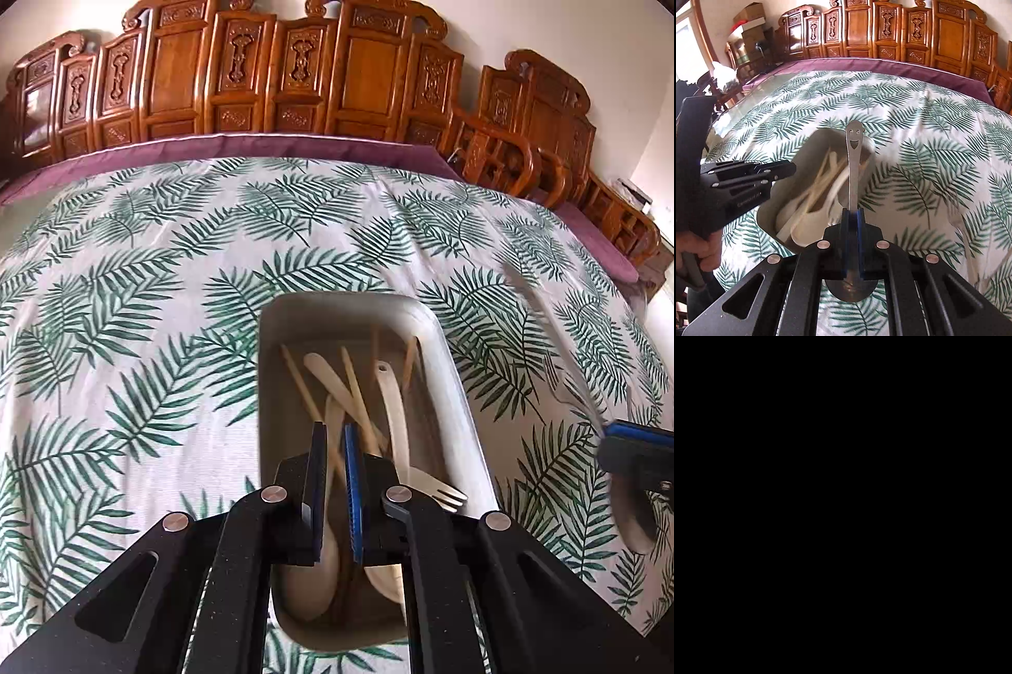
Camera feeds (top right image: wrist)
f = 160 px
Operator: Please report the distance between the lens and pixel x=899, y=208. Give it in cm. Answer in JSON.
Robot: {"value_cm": 23.3}
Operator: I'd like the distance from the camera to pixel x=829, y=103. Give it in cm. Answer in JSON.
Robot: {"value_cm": 43.8}
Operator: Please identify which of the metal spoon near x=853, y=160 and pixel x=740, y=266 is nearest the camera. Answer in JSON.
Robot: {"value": "metal spoon near x=853, y=160"}
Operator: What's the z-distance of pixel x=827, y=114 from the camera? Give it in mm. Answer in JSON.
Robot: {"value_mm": 406}
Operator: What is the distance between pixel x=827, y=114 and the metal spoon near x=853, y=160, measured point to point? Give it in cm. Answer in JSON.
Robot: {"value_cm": 29.8}
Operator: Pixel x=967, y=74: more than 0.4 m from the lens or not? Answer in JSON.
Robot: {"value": true}
